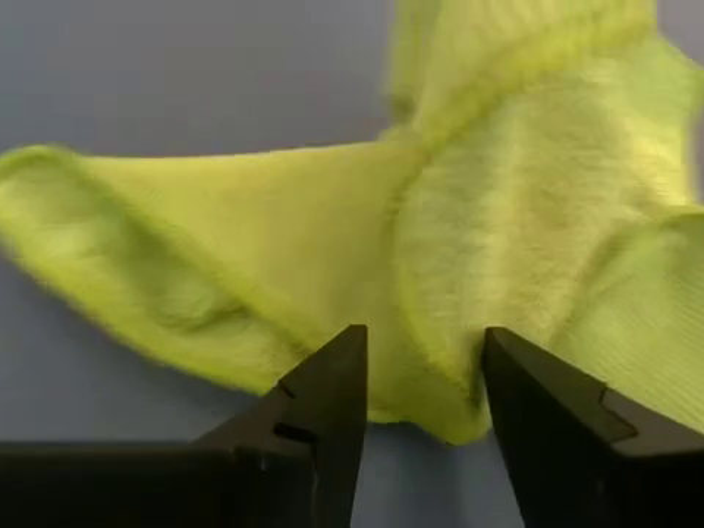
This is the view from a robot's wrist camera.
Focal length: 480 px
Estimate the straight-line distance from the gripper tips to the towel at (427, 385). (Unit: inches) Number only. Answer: 0.5
